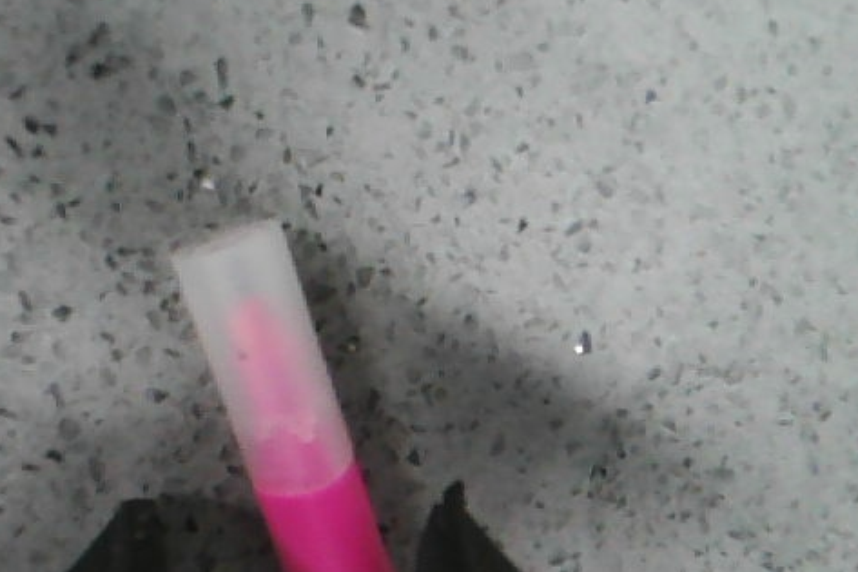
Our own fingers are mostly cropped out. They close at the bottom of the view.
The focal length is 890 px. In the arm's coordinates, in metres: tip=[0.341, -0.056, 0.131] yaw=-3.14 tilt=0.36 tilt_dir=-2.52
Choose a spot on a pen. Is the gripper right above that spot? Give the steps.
Pen: at (307, 540)
Going straight down, the gripper lands at: (279, 544)
Offset right in the picture ≈ 0.003 m
Offset up in the picture ≈ 0.001 m
Picture right, in the arm's axes = (cos(yaw), sin(yaw)) = (cos(-3.14), sin(-3.14)) = (-1.000, -0.002)
Picture up, in the arm's axes = (-sin(yaw), cos(yaw)) = (0.002, -1.000)
Move = offset right × picture right + offset up × picture up = 0.003 × (-1.000, -0.002) + 0.001 × (0.002, -1.000) = (-0.003, -0.001) m
Target = tip + move = (0.341, -0.056) + (-0.003, -0.001) = (0.338, -0.057) m
Distance to move = √((-0.003)² + (-0.001)²) = 0.003 m
Lined up (within 0.02 m)? 0.003 < 0.02, so yes
